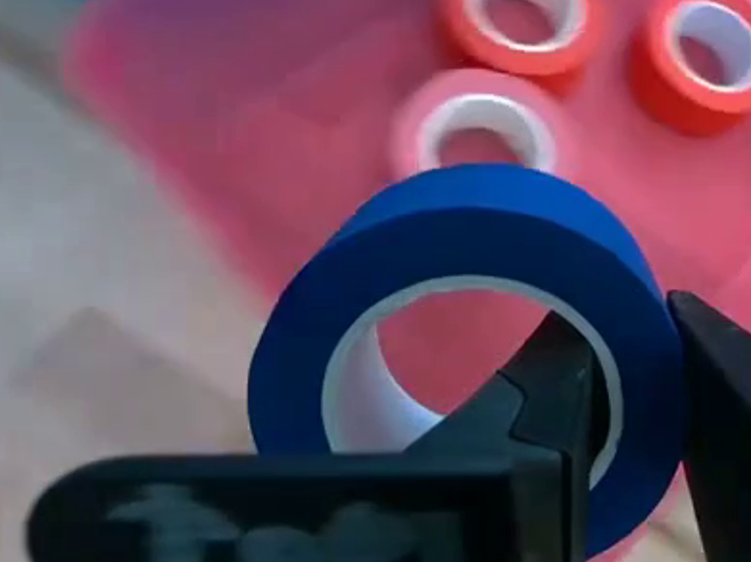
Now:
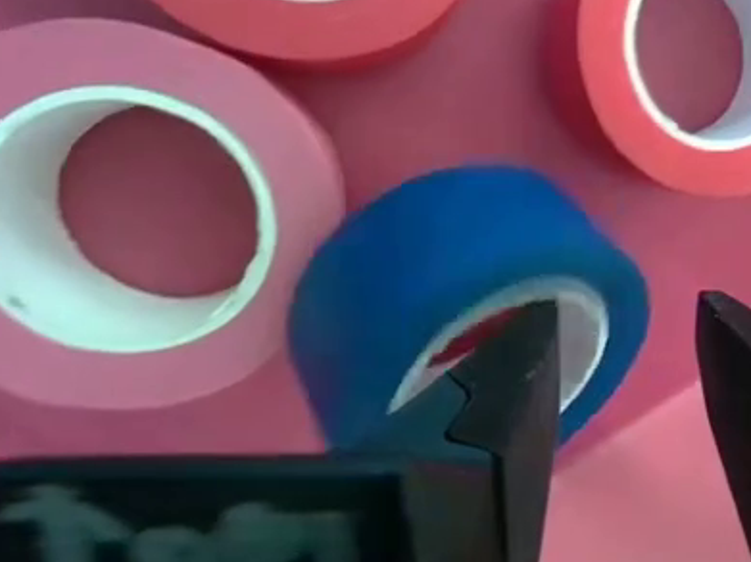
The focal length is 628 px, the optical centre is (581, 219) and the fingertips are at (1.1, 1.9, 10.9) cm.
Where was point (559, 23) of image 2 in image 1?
[634, 56]
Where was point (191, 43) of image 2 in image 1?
[497, 73]
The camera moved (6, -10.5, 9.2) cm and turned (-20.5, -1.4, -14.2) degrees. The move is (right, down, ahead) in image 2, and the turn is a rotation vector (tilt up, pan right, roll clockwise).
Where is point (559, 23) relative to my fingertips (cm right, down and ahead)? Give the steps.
In image 1: (634, 56)
Lens distortion: small
Without the rotation = (634, 56) rotated by (20.5, 1.4, 14.2) degrees = (737, -195)
Disparity in y = -195 - 23 = -218 px
Pixels from centre = -195 - 219 = -414 px
Depth = (focal length × move down - pixels from centre × move ahead) / disparity = (628 × (-10.5) - (-414) × 9.2) / (-218) = (-6594 - (-3808.8)) / (-218) = -2785.2 / (-218) = 12.8 cm
Right of the camera = (x - centre x) × depth / focal length = (559 - 581) × 12.8 / 628 = -0.4 cm
Down from the camera = (y - centre y) × depth / focal length = (23 - 219) × 12.8 / 628 = -4.0 cm
Offset = (right, down, depth) - fingertips = (-0.4, -4.0, 12.8) - (1.1, 1.9, 10.9) = (-1.5, -5.9, 1.9) cm
Between the fingers? no
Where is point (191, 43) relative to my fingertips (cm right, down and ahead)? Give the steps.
In image 1: (497, 73)
Lens distortion: small
Without the rotation = (497, 73) rotated by (20.5, 1.4, 14.2) degrees = (575, -213)
Disparity in x = 575 - 191 = 384 px
Pixels from centre = 575 - 581 = -6 px
Depth = (focal length × move right - pixels from centre × move ahead) / disparity = (628 × 6 - (-6) × 9.2) / 384 = (3768 - (-55.2)) / 384 = 3823.2 / 384 = 10.0 cm
Right of the camera = (x - centre x) × depth / focal length = (191 - 581) × 10.0 / 628 = -6.2 cm
Down from the camera = (y - centre y) × depth / focal length = (43 - 219) × 10.0 / 628 = -2.8 cm
Offset = (right, down, depth) - fingertips = (-6.2, -2.8, 10.0) - (1.1, 1.9, 10.9) = (-7.3, -4.7, -0.9) cm
Between the fingers? no
